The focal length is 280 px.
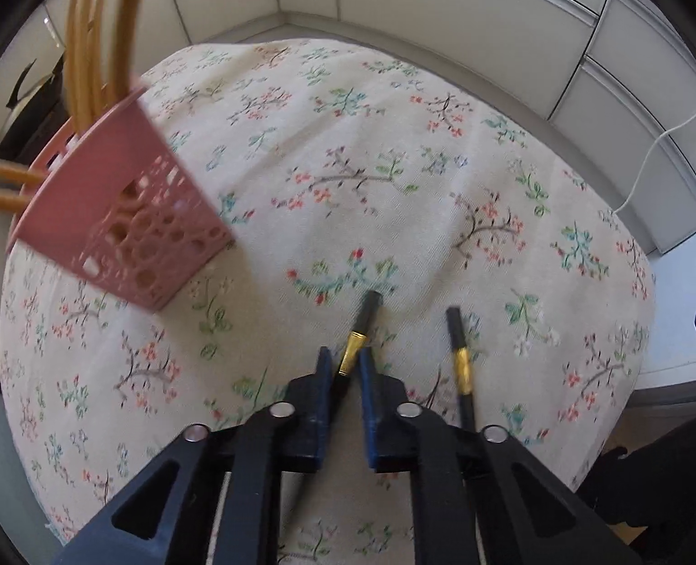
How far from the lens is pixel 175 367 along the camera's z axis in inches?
4.85

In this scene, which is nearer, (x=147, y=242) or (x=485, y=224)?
(x=147, y=242)

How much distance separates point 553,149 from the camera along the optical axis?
1.658 feet

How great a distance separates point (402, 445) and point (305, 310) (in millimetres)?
80

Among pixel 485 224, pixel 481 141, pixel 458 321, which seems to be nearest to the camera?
pixel 458 321

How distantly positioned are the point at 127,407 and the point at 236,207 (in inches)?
5.47

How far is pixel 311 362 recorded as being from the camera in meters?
0.123

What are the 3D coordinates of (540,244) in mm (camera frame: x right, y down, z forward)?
(118, -24, 141)

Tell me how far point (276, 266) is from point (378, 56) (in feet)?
0.787

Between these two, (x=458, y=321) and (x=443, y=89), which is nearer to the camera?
(x=458, y=321)

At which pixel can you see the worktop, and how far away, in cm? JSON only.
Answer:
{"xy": [393, 183], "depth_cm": 15.5}

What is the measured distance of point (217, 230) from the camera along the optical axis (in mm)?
131

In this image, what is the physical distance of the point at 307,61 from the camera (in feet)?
0.701

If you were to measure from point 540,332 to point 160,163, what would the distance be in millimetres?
192

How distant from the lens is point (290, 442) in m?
0.068

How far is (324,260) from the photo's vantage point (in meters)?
0.139

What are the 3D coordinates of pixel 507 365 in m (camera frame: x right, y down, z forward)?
(0.079, 0.041, 0.119)

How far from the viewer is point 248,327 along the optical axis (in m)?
0.130
